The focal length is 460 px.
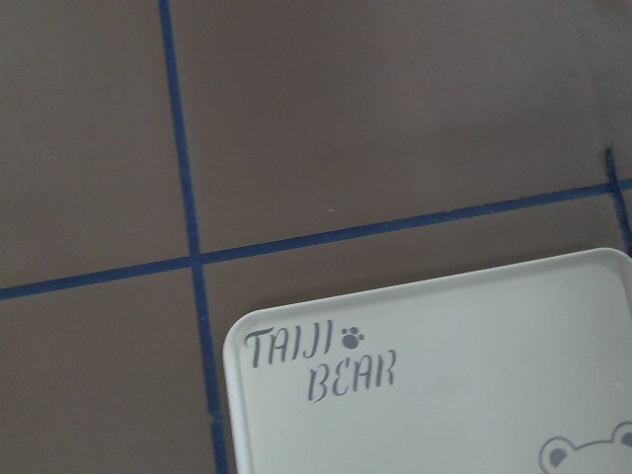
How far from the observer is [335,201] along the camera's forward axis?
42.9 centimetres

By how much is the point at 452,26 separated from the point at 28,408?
0.53m

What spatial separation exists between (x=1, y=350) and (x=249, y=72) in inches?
13.16

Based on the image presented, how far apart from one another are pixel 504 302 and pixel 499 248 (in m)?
0.05

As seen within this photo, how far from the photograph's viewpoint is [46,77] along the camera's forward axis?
0.43 meters

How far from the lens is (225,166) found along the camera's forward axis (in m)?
0.43

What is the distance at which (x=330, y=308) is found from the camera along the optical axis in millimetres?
412

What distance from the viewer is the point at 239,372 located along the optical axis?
398 mm

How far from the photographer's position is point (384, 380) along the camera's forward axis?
405 mm

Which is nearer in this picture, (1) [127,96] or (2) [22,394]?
(2) [22,394]

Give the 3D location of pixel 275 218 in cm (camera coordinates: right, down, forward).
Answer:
(-3.8, -1.9, 42.4)

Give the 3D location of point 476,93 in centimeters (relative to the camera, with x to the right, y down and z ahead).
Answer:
(15.7, -14.4, 45.0)

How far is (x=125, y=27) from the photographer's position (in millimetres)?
445

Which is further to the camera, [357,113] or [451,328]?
[357,113]

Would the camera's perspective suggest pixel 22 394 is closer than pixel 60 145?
Yes

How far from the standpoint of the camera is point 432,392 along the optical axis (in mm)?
405

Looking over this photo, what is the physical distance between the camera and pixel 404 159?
43.7 centimetres

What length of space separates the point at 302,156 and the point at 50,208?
234mm

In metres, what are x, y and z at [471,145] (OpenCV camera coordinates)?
(0.149, -0.091, 0.442)

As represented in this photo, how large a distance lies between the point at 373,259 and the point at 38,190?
0.31 metres

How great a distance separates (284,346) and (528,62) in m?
0.36
